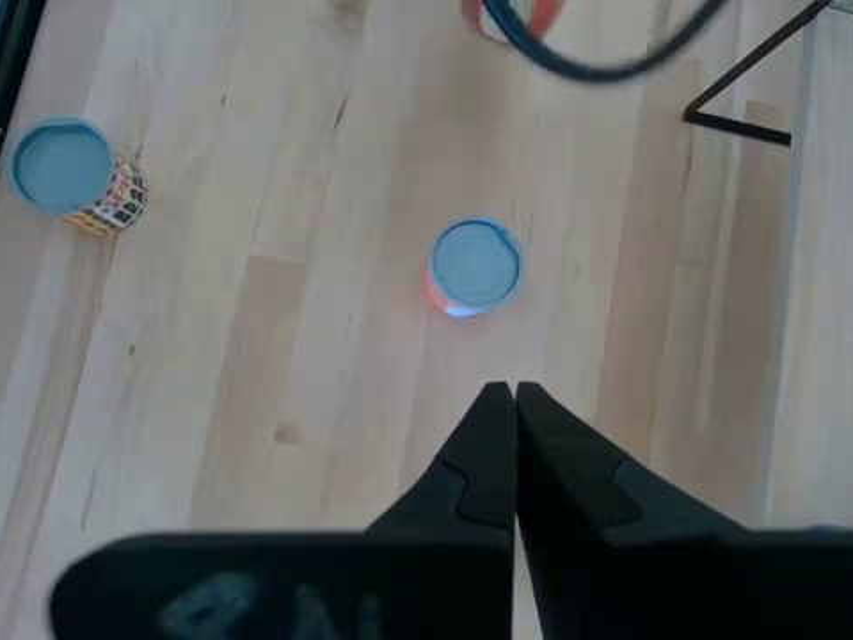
Determine the physical width of the pattern-labelled can at [473, 274].
=> 6.6 centimeters, roughly.
